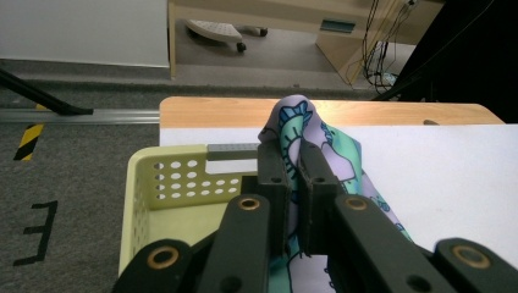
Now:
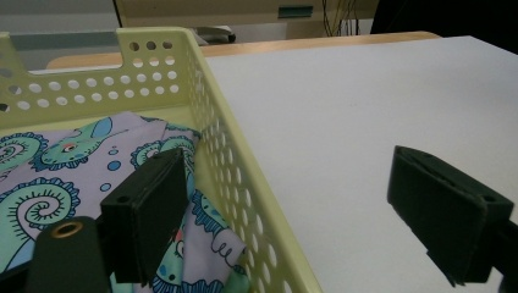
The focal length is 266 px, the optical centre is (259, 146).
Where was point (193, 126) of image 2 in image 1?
hidden
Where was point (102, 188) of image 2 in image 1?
out of view
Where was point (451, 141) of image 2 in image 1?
out of view
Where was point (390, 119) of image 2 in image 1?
[473, 232]
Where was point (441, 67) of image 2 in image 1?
[506, 167]
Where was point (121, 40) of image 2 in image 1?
hidden
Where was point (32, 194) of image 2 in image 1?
out of view
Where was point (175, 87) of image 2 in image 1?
hidden
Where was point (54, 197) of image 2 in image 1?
out of view
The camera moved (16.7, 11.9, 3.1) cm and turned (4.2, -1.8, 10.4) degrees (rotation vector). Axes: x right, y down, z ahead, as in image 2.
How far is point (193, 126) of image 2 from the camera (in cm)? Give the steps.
Same point in image 1: hidden, so can't triangulate
Estimated depth ≈ 26.9 cm
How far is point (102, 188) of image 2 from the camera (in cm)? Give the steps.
Same point in image 1: out of view, so can't triangulate
Estimated depth ≈ 17.0 cm
